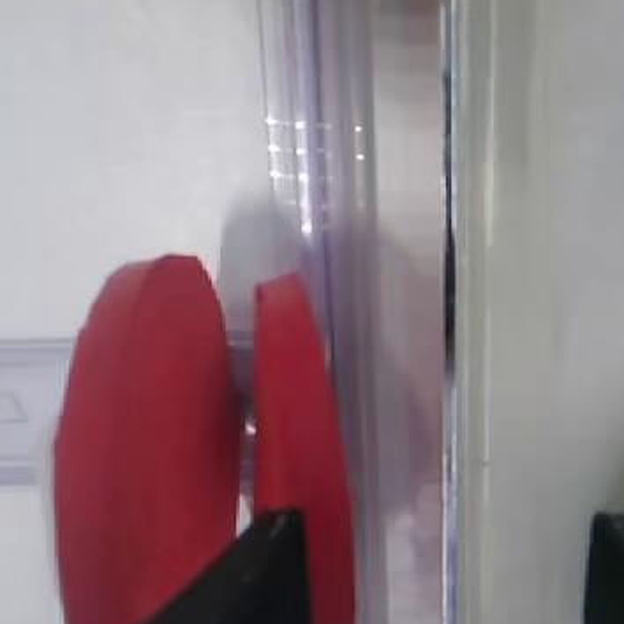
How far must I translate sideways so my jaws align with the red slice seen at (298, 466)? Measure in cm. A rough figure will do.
It's 2cm left.

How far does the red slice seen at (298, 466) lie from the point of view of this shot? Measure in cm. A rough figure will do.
Roughly 12cm from the viewpoint.

